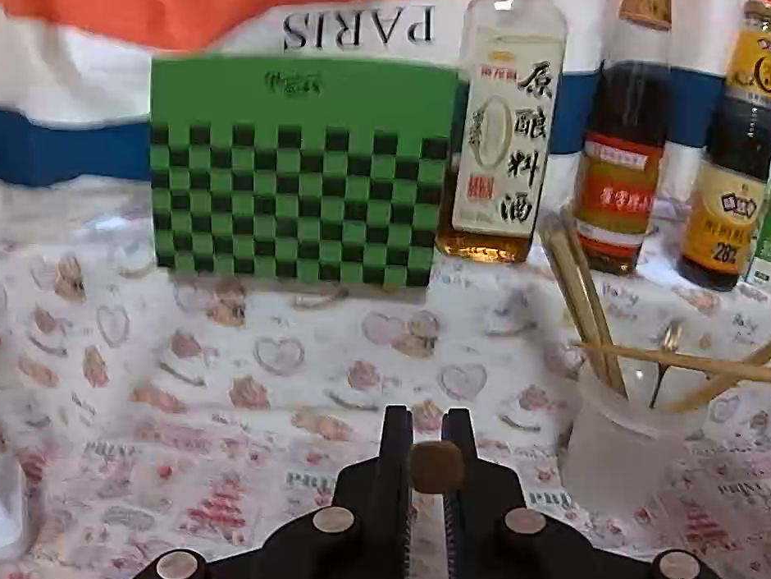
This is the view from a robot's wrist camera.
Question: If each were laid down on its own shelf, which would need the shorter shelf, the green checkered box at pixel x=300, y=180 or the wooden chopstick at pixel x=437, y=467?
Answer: The wooden chopstick.

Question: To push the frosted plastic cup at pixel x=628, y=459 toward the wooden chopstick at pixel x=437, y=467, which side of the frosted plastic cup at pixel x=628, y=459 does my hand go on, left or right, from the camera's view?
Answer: Right.

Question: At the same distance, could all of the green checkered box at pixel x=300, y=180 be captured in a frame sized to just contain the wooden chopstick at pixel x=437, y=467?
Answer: No.

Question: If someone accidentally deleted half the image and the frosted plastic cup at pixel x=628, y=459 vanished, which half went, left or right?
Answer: Right.

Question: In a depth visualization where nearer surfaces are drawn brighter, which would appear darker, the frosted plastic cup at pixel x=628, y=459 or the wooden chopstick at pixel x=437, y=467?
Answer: The frosted plastic cup.

